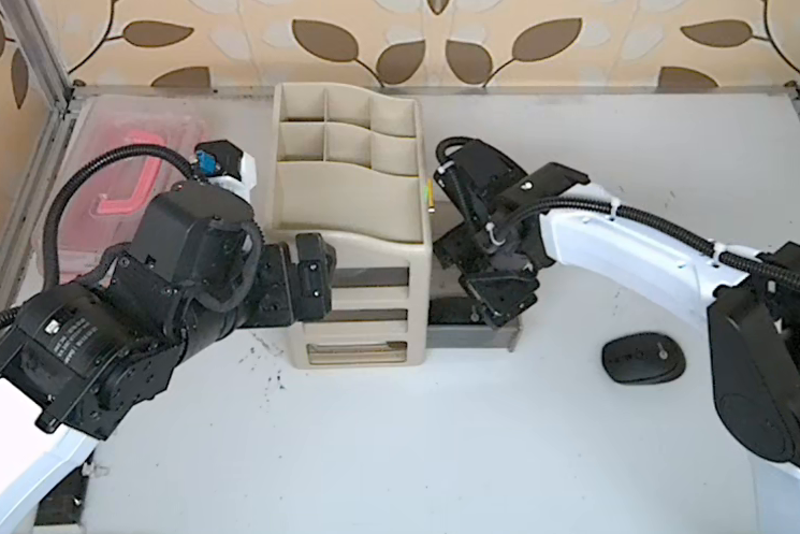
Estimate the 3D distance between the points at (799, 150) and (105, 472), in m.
1.033
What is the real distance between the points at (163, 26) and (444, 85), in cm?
43.9
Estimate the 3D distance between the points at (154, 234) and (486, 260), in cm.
39.5
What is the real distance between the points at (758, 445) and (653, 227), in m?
0.167
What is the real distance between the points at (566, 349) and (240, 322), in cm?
50.0
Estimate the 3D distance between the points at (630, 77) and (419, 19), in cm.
35.6
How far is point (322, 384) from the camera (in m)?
0.933
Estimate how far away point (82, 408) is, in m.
0.428
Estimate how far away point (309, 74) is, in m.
1.244
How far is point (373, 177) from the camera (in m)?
0.803
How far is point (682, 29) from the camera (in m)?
1.186
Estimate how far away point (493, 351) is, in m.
0.947
